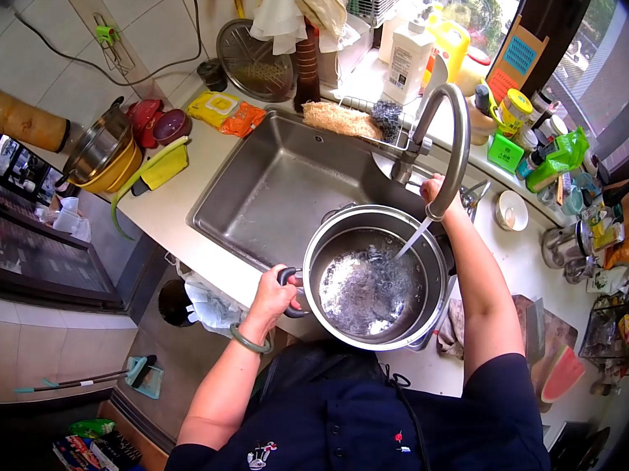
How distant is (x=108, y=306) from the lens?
1117 millimetres

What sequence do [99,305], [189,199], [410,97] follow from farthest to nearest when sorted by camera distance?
[99,305], [189,199], [410,97]

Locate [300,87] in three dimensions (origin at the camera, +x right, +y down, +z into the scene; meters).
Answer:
(-0.029, -0.369, 0.559)

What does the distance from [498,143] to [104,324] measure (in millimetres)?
1821

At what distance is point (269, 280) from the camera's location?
0.409m

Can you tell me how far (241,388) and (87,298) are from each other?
1.364 meters

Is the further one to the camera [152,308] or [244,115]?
[152,308]

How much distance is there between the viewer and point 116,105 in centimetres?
48.4

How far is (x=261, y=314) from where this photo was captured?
14.74 inches

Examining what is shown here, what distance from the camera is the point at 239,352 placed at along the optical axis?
34.3 cm

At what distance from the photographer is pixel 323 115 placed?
18.12 inches

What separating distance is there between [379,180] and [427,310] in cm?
39.8

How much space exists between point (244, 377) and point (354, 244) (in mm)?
373

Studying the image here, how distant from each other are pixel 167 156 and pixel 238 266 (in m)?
0.388

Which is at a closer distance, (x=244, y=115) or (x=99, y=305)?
(x=244, y=115)

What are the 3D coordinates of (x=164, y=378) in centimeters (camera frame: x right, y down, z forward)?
(-87.8, 88.2, 116.0)

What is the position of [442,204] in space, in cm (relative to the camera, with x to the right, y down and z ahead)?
(18.1, -4.1, 32.7)

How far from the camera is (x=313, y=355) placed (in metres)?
0.419

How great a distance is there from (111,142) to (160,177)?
0.621 feet

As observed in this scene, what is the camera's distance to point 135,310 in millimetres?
1280

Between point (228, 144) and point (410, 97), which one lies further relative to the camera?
point (228, 144)

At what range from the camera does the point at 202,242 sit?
60.4cm

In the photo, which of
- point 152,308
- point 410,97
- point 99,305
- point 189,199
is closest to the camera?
point 410,97
